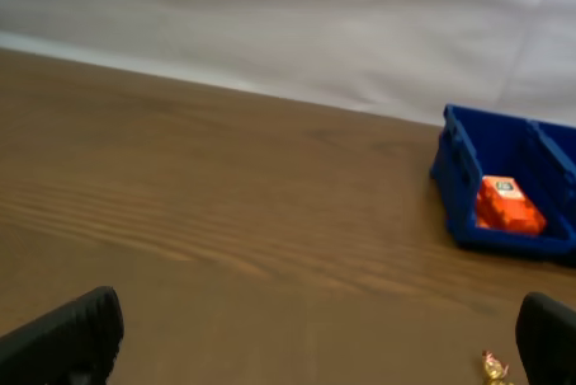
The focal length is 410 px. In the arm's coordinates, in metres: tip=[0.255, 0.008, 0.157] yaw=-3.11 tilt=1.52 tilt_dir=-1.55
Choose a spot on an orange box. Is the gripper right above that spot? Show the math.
Orange box: pixel (506, 210)
Where the gripper would land: below the image
Gap right in the image ≈ 0.183 m
Gap up in the image ≈ 0.245 m
Image right, in the arm's axes = (cos(yaw), sin(yaw)) = (cos(-3.11), sin(-3.11)) = (-1.000, -0.032)
Image up, in the arm's axes = (-sin(yaw), cos(yaw)) = (0.032, -1.000)
Move = gap right × image right + gap up × image up = 0.183 × (-1.000, -0.032) + 0.245 × (0.032, -1.000) = (-0.175, -0.251) m
Target = tip + move = (0.255, 0.008) + (-0.175, -0.251) = (0.080, -0.243) m
Length of the move = √((-0.175)² + (-0.251)²) = 0.306 m
Lined up (within 0.02 m)? 0.306 ≥ 0.02, so no
